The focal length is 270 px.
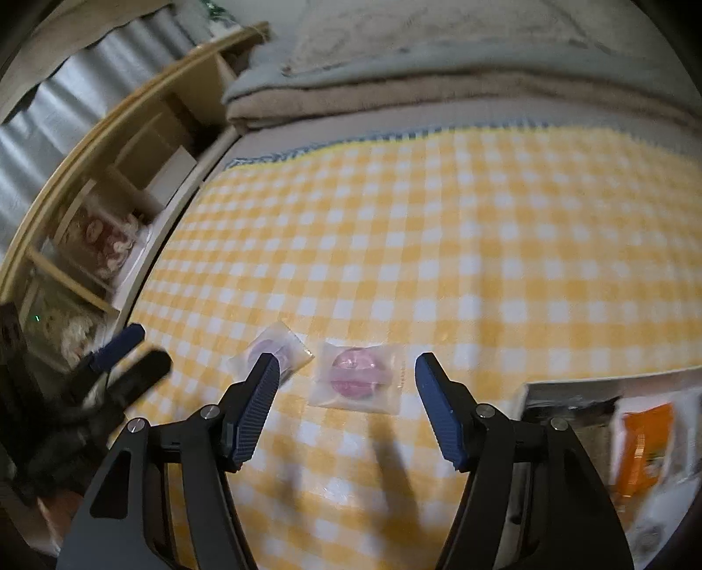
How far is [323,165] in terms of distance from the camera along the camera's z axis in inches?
14.95

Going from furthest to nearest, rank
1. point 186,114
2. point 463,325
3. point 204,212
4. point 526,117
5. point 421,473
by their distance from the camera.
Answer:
point 186,114, point 204,212, point 526,117, point 463,325, point 421,473

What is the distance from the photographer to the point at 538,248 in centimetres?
19.5

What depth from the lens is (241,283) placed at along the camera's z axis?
31.9cm

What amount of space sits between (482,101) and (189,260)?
0.593 meters

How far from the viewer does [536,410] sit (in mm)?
116

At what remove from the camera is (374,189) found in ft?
1.032

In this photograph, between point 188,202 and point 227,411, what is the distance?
64.2 cm

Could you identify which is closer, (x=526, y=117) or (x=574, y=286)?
(x=574, y=286)

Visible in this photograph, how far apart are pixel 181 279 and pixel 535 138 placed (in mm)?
540

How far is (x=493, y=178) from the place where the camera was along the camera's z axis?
0.248 metres

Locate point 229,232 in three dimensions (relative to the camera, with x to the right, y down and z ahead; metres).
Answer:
(-0.175, -0.087, 0.379)

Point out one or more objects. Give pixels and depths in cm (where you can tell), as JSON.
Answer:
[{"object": "pink snack", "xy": [355, 372], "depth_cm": 21.7}, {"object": "purple snack", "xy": [274, 348]}, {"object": "orange packet", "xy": [642, 443]}, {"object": "white box", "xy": [566, 390], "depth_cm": 11.0}]

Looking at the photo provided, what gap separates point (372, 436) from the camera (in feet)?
0.609

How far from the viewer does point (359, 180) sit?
1.092 feet

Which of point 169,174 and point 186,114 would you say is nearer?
point 169,174

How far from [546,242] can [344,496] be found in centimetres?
27.4

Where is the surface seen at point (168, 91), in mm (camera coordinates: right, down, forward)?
(-621, -695, 607)
